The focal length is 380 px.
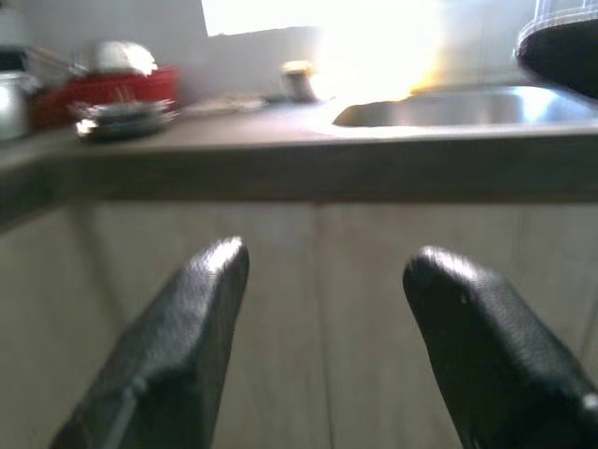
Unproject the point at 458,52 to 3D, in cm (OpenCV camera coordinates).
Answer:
(36.5, -40.5, 89.3)

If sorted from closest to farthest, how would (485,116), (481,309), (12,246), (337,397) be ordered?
(481,309) → (12,246) → (337,397) → (485,116)

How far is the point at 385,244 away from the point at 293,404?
0.437 meters

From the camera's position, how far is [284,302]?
0.659 meters

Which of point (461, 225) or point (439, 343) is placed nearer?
point (439, 343)

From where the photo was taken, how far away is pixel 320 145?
493 millimetres

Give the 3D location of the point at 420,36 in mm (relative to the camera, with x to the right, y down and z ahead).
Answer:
(276, -445, 897)

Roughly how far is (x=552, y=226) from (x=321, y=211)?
0.975ft

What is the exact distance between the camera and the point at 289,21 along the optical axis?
0.944 metres

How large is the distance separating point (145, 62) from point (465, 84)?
74.7 cm

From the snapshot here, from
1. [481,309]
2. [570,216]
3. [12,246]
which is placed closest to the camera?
[481,309]

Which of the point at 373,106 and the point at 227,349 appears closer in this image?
the point at 227,349

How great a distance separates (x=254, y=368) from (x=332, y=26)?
805mm

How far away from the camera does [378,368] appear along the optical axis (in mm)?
672

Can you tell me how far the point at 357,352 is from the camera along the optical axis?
669mm

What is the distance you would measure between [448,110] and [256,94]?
483mm

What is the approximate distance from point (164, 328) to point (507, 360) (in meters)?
0.055

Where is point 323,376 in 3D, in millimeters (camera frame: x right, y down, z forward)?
(39, 287, 722)

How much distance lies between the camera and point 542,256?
0.499 m

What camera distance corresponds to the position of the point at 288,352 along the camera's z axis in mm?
715

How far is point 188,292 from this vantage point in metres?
0.069

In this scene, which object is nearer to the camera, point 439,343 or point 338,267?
point 439,343

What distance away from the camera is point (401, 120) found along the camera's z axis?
2.994ft
